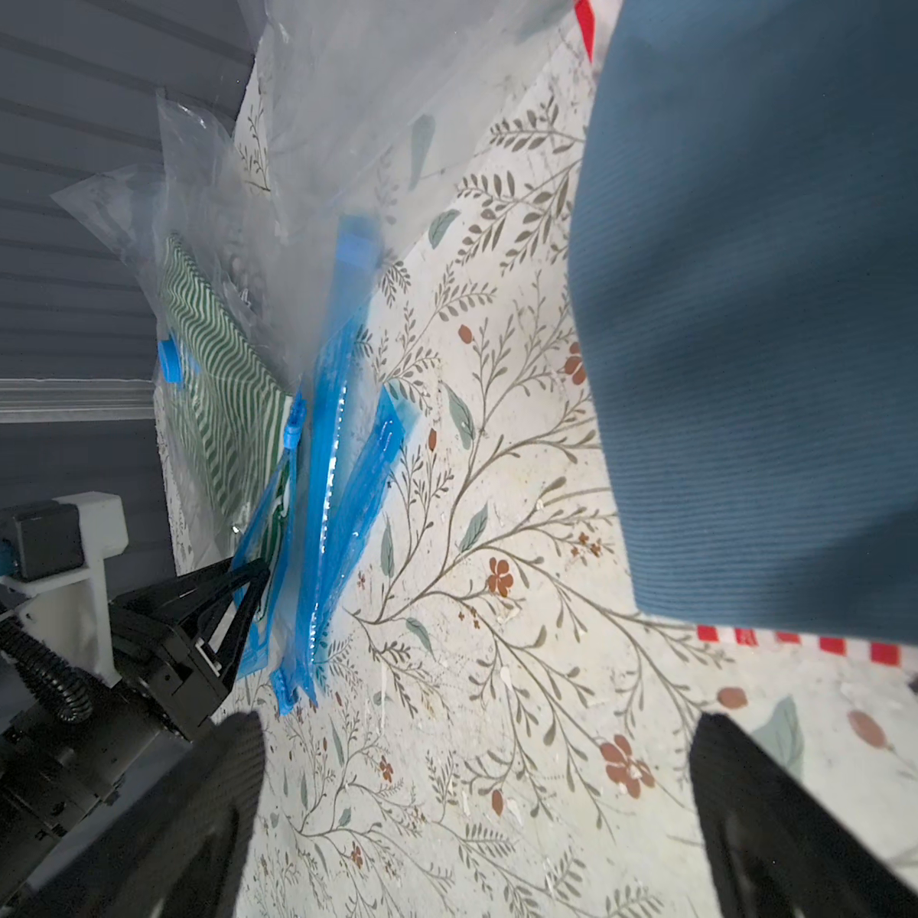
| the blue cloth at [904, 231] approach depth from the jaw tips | 1.4 inches |
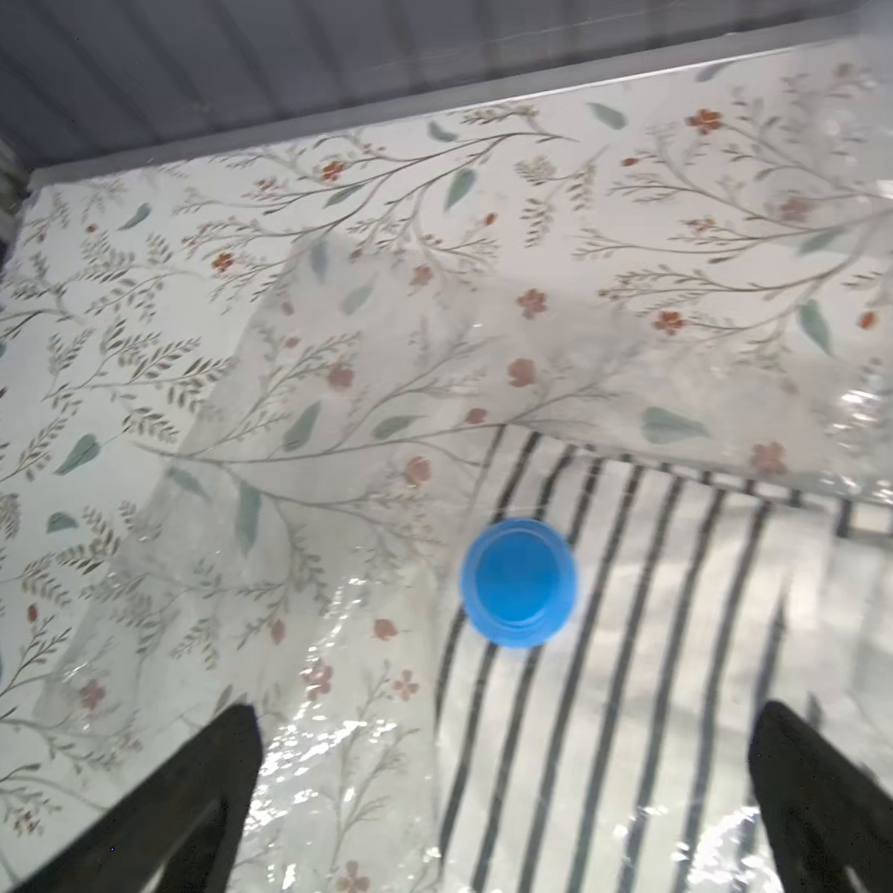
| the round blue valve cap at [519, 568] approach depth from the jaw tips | 4.1 inches |
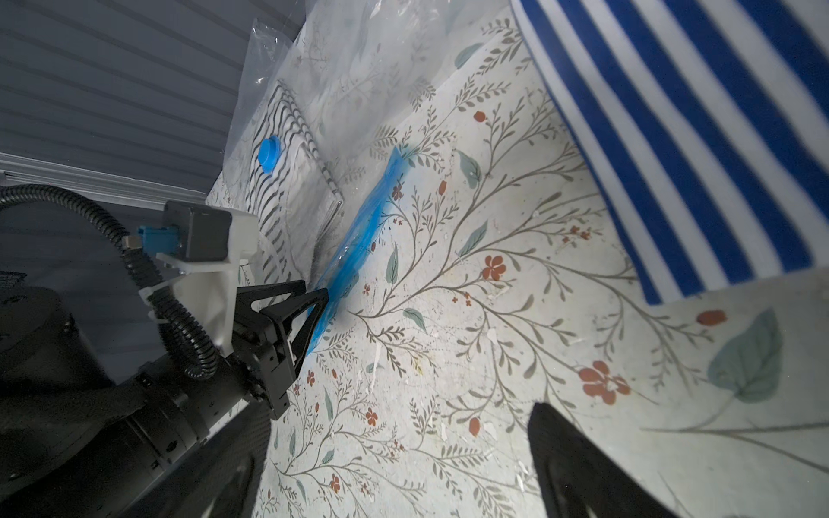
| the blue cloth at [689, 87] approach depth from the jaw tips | 1.0 inches |
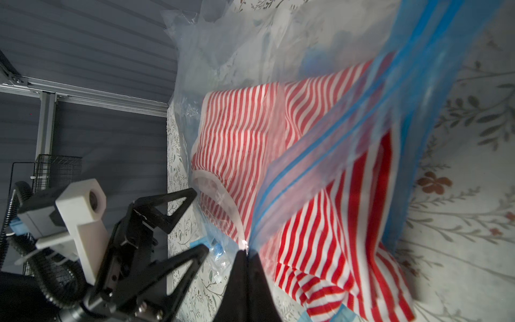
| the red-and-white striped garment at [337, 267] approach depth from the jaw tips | 1.1 inches |
